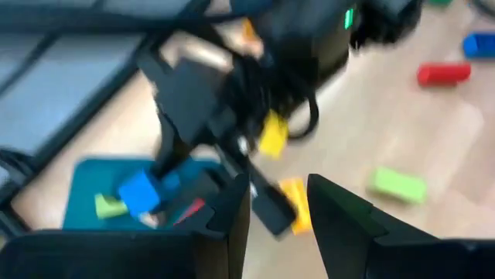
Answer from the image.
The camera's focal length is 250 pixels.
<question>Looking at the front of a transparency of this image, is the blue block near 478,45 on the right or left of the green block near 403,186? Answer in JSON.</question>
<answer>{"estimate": "right"}</answer>
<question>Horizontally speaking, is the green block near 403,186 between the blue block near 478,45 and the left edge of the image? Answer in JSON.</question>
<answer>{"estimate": "yes"}</answer>
